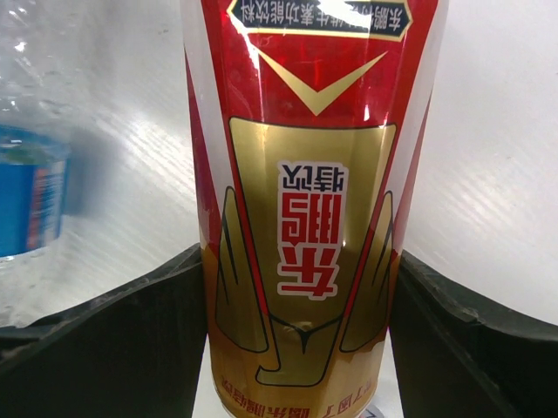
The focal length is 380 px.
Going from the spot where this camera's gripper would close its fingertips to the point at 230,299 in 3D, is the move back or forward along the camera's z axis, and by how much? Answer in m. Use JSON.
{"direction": "back", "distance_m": 0.040}

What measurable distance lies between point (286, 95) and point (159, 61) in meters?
0.119

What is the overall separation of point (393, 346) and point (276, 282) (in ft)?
0.172

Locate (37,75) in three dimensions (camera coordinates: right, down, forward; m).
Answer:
(-0.113, -0.063, 0.182)

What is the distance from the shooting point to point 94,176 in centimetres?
19.3

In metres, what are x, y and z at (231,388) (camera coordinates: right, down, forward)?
(-0.015, 0.058, 0.123)

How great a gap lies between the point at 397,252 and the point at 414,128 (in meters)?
0.037

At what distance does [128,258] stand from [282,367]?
12.4 centimetres

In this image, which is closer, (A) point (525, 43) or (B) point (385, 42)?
(B) point (385, 42)

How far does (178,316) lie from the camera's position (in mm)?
104

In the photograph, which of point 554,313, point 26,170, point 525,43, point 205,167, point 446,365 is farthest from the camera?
point 554,313

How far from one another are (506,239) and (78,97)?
23.1 cm

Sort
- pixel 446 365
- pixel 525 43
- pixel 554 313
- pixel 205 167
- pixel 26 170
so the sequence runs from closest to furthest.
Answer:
pixel 446 365, pixel 205 167, pixel 26 170, pixel 525 43, pixel 554 313

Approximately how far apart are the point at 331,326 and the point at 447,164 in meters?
0.122

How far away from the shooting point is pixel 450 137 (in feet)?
0.603

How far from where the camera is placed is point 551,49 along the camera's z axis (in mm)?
172

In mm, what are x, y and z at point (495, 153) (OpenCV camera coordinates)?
(112, -29, 185)

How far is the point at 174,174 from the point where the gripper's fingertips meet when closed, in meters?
0.081

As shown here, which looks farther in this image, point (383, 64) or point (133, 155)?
point (133, 155)

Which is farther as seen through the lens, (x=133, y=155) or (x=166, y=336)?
(x=133, y=155)

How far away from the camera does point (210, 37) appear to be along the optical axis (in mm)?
85

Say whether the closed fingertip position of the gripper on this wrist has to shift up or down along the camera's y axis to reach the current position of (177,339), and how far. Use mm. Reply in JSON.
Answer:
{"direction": "down", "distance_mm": 17}

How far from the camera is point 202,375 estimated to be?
0.222 m

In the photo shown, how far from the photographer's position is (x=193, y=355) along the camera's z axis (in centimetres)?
11.8

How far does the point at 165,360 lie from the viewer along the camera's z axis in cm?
9.5

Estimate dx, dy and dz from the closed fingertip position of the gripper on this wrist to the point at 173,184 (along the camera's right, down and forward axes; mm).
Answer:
(-60, -30, 44)

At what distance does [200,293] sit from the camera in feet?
0.400
